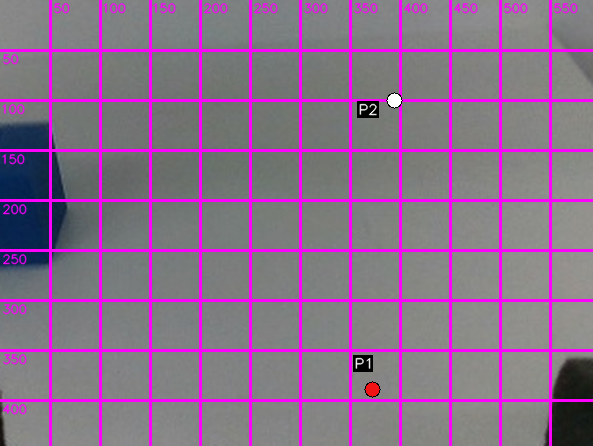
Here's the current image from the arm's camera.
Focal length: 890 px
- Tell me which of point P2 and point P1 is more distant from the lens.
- Point P2.
